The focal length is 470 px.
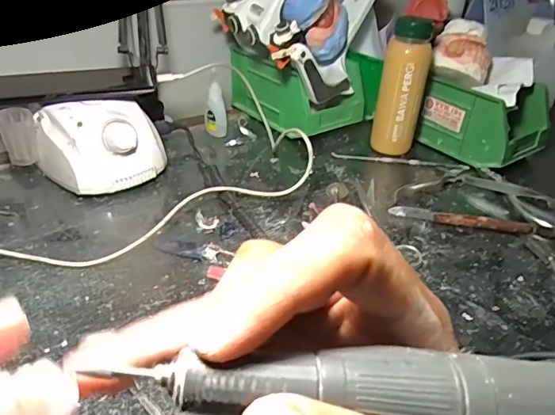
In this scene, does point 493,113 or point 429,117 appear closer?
point 493,113

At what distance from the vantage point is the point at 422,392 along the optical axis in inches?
4.62

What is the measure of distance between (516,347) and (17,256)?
1.268 feet

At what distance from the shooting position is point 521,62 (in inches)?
21.66

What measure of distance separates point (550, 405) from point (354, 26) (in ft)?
1.82

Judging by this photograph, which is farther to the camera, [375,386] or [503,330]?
[503,330]

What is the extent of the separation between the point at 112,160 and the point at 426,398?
401 millimetres

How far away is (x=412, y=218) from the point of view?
0.46m

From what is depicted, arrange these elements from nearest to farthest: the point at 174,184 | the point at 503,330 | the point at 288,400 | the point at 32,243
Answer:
the point at 288,400
the point at 503,330
the point at 32,243
the point at 174,184

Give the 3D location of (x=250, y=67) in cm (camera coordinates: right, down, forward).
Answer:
(-3.5, -18.5, 62.0)

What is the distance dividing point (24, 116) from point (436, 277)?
0.41 metres

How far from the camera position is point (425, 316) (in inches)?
5.28

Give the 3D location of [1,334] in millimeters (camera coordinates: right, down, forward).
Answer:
(-87, 40, 148)

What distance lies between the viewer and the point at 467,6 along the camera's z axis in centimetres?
84.0

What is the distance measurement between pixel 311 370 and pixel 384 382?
0.73 inches

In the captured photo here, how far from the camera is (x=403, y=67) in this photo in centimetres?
51.3

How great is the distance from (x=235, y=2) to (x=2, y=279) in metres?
0.40

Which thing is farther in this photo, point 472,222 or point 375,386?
point 472,222

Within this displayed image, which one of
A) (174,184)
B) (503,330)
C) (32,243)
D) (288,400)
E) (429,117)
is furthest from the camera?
(429,117)

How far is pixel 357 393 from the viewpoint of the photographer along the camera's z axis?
0.380 ft

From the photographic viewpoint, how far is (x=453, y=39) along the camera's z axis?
556 millimetres

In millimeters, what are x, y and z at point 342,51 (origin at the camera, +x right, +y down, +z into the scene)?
(81, -195, 585)

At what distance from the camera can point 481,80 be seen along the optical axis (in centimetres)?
55.3
